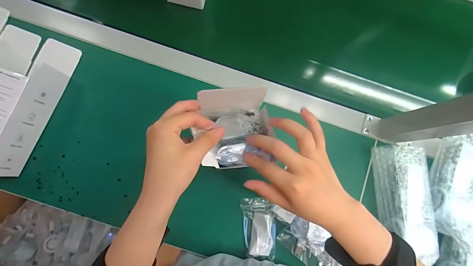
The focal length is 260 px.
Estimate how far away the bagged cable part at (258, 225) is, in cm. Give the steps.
Edges: (256, 197), (263, 259)
True size: about 11.0 cm
Size in the image = sqrt((263 - 256)^2 + (259 - 197)^2) = 62 px
Depth = focal length * true size / size in the image = 260 * 11.0 / 62 = 46.1 cm
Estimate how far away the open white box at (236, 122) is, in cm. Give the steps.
Edges: (236, 87), (236, 167)
True size: about 9.0 cm
Size in the image = 167 - 87 = 80 px
Depth = focal length * true size / size in the image = 260 * 9.0 / 80 = 29.2 cm
